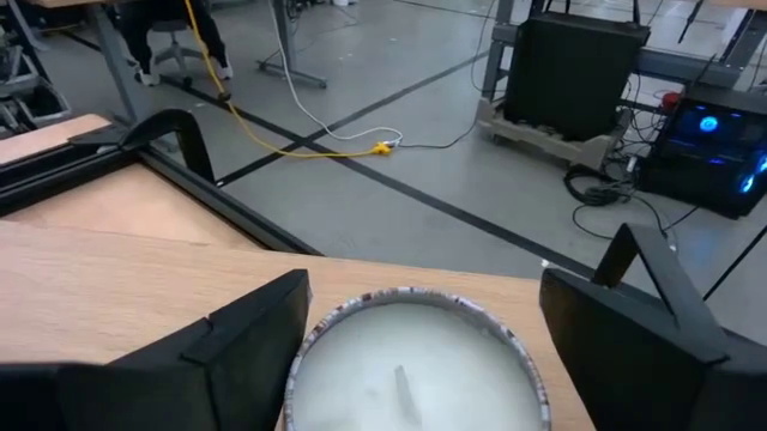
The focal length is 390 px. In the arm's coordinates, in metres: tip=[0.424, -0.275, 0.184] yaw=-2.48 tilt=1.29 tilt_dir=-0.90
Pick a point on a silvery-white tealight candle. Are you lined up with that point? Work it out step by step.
Silvery-white tealight candle: at (414, 358)
Spot straight below the gripper: (422, 284)
Offset right in the image ≈ -0.003 m
Offset up in the image ≈ -0.020 m
Image right, in the arm's axes = (cos(yaw), sin(yaw)) = (cos(-2.48), sin(-2.48)) = (-0.789, -0.614)
Image up, in the arm's axes = (-sin(yaw), cos(yaw)) = (0.614, -0.789)
Move = offset right × image right + offset up × image up = -0.003 × (-0.789, -0.614) + (-0.020) × (0.614, -0.789) = (-0.010, 0.018) m
Target = tip + move = (0.424, -0.275) + (-0.010, 0.018) = (0.414, -0.257) m
Length of the move = √((-0.010)² + 0.018²) = 0.021 m
Lined up (within 0.02 m)? 0.021 ≥ 0.02, so no
